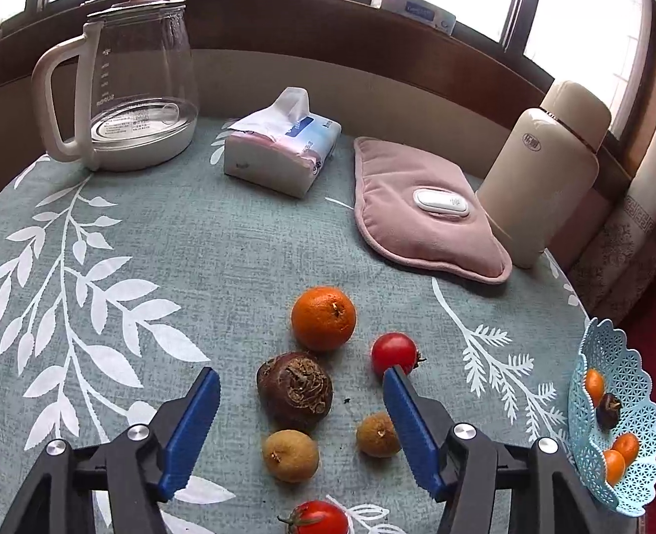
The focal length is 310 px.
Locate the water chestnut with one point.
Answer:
[295, 390]

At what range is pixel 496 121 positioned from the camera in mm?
476

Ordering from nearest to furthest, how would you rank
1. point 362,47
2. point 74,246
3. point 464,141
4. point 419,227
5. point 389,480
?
point 389,480 < point 74,246 < point 419,227 < point 362,47 < point 464,141

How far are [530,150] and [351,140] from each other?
257mm

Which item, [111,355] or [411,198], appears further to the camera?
[411,198]

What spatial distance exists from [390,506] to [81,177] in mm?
400

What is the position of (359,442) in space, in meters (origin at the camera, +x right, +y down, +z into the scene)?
(0.019, 0.092, 0.143)

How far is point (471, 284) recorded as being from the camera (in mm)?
270

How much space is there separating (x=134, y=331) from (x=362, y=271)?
0.561 ft

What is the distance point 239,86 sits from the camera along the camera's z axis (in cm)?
41.3

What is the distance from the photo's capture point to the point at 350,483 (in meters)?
0.13

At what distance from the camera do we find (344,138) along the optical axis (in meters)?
0.43

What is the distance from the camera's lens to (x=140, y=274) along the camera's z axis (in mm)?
186

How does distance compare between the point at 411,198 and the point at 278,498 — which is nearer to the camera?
the point at 278,498

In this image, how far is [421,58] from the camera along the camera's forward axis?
0.40 meters

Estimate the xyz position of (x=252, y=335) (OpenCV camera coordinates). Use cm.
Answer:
(-4.6, 4.2, 18.2)

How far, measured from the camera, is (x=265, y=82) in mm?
415

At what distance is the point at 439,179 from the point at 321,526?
329 millimetres
